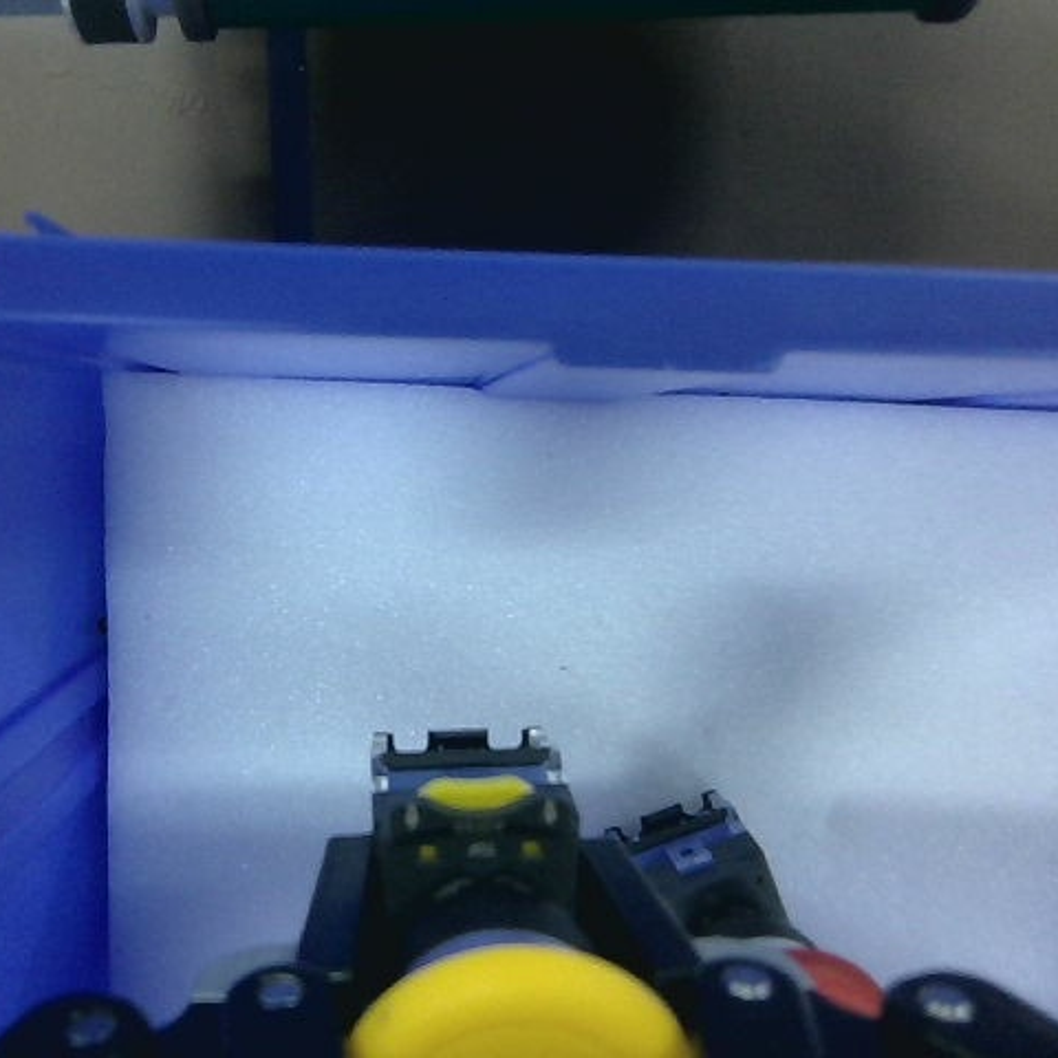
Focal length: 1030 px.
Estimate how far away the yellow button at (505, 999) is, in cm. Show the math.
True span ≈ 3.0 cm
Opposite edges: (378, 999), (660, 999)
Apparent span = 660 - 378 = 282 px
Depth = focal length * true span / apparent span = 1030 * 3.0 / 282 = 11.0 cm
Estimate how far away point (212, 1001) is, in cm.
11.0
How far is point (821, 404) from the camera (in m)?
0.246
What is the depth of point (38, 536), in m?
0.217
